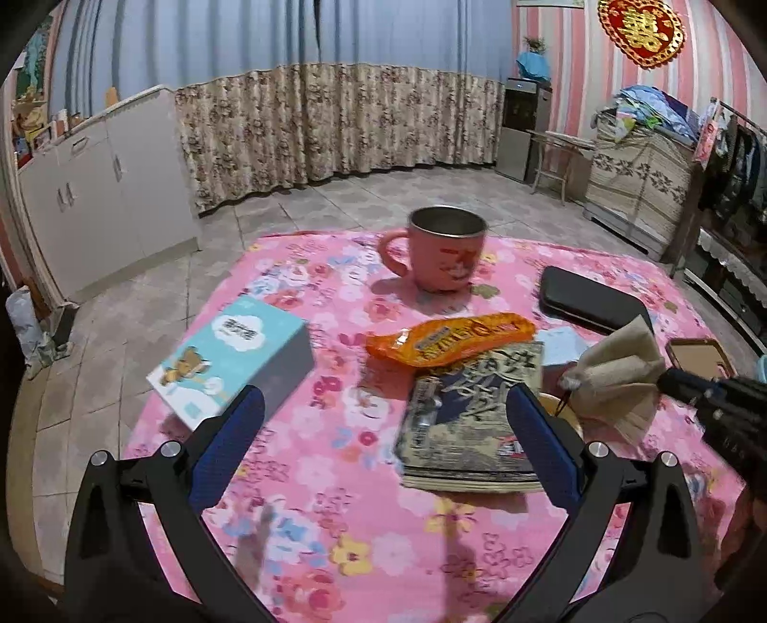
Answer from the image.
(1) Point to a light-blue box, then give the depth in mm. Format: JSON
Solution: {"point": [231, 355], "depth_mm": 170}
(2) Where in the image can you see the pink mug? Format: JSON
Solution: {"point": [443, 253]}
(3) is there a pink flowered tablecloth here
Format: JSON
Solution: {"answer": true}
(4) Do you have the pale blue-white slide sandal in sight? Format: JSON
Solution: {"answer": false}
